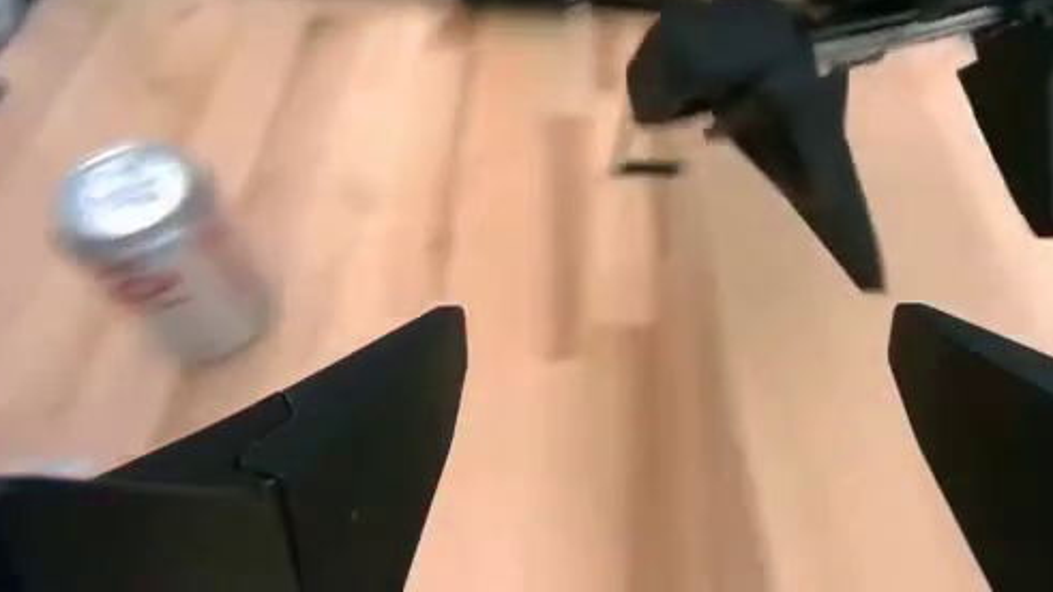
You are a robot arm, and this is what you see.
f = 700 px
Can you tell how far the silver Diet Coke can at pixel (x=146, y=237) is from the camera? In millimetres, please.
301 millimetres

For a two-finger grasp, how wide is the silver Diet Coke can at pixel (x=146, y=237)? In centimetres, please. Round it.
6 centimetres

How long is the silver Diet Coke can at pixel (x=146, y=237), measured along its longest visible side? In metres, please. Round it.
0.13 metres

